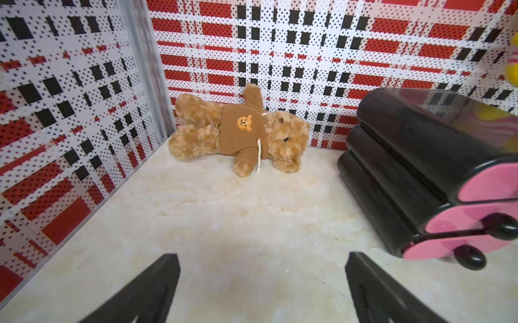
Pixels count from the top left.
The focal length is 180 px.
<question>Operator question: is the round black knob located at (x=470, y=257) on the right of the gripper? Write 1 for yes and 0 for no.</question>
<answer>1</answer>
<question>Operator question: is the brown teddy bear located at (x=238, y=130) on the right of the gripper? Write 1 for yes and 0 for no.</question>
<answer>0</answer>
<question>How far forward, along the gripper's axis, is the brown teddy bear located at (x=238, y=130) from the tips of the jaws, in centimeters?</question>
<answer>The gripper's remaining advance to be level with the brown teddy bear located at (x=238, y=130) is 31.6 centimeters.</answer>
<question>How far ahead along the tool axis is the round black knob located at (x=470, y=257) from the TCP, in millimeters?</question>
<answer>Moving straight along its axis, the tool tip reaches the level of the round black knob located at (x=470, y=257) after 94 millimeters.</answer>
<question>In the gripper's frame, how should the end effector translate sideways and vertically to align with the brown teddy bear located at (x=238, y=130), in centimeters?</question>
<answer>The alignment correction needed for the brown teddy bear located at (x=238, y=130) in the gripper's frame is 4.8 centimeters to the left and 3.8 centimeters down.</answer>
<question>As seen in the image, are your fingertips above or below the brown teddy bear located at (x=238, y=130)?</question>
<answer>The fingertips appear below the brown teddy bear located at (x=238, y=130) in the image.</answer>
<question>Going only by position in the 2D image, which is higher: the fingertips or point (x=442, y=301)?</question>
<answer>The fingertips are higher in the 2D image.</answer>
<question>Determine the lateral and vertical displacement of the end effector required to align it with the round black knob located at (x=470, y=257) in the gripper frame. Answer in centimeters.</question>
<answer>Aligning the claw with the round black knob located at (x=470, y=257) in the end effector's frame takes 27.5 centimeters to the right and 12.7 centimeters down.</answer>
